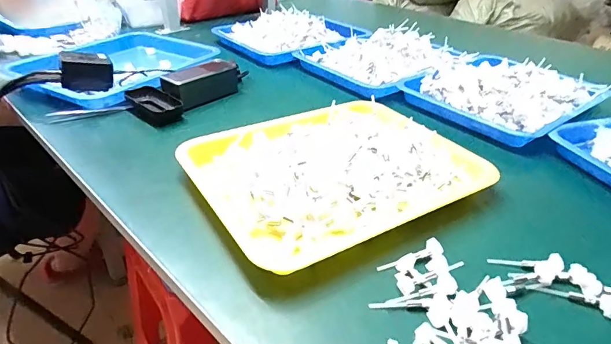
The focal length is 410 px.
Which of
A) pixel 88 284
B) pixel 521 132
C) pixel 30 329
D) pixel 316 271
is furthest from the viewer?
pixel 88 284

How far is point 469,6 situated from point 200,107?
1937 mm

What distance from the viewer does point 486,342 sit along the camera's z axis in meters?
0.313

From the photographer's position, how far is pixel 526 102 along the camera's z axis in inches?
27.02

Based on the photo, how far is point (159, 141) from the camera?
0.597 metres

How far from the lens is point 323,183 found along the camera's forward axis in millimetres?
462

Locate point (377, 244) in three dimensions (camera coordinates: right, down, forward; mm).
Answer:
(74, 74, 424)

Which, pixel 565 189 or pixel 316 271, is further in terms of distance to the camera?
pixel 565 189

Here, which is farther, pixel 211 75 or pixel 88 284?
pixel 88 284

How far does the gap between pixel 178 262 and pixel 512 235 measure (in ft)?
1.132

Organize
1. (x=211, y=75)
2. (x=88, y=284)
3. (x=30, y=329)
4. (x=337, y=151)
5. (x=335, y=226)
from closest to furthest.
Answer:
(x=335, y=226)
(x=337, y=151)
(x=211, y=75)
(x=30, y=329)
(x=88, y=284)

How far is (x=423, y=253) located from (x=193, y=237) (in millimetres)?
231

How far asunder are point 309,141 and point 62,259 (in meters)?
1.093

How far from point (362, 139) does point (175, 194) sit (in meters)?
0.235

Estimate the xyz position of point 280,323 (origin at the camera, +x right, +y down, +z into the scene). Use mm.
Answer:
(-20, 125, 340)

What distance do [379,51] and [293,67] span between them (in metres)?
0.182

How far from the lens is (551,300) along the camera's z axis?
14.53 inches

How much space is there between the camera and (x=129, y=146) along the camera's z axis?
1.926ft

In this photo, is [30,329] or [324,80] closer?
[324,80]

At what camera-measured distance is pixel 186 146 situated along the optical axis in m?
0.518

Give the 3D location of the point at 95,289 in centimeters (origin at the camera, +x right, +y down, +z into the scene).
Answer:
(-65.5, 36.6, 128.9)

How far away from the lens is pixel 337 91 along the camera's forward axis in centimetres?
78.4

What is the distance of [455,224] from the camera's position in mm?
448
